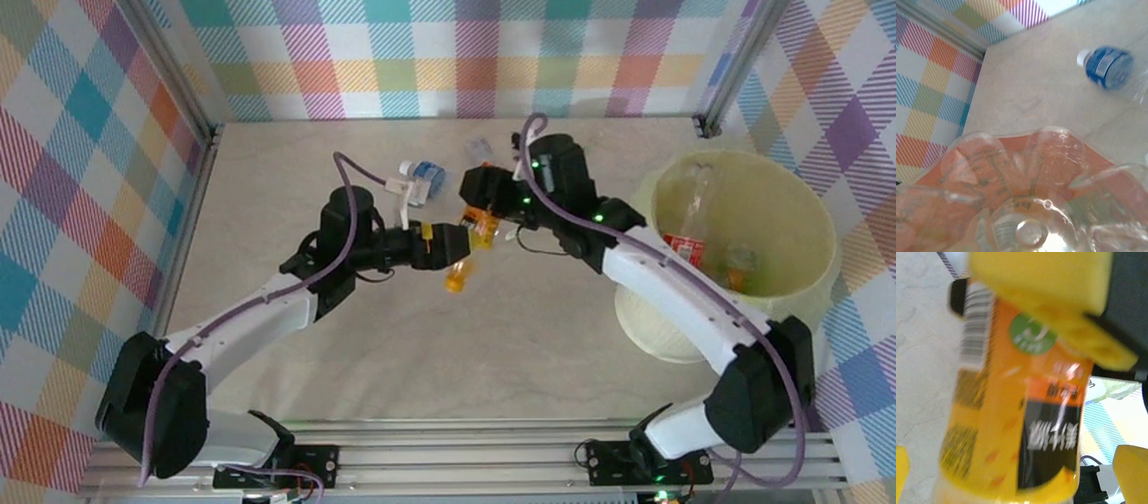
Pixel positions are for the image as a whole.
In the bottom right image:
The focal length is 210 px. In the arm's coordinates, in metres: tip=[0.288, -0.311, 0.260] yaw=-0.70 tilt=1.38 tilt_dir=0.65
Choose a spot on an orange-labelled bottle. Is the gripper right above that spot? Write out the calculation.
Orange-labelled bottle: at (1001, 410)
Spot straight below the gripper: (1010, 456)
Gap right in the image ~ -0.026 m
Gap up in the image ~ 0.000 m
Image right, in the arm's axes = (cos(yaw), sin(yaw)) = (cos(-0.70), sin(-0.70)) = (0.765, -0.644)
Image up, in the arm's axes = (-sin(yaw), cos(yaw)) = (0.644, 0.765)
Move = gap right * image right + gap up * image up = -0.026 * (0.765, -0.644) + 0.000 * (0.644, 0.765) = (-0.020, 0.017) m
Goal = tip + move = (0.288, -0.311) + (-0.020, 0.017) = (0.268, -0.294) m
Length of the move = sqrt((-0.020)**2 + 0.017**2) = 0.026 m
Lined up (within 0.02 m)? 0.026 >= 0.02, so no
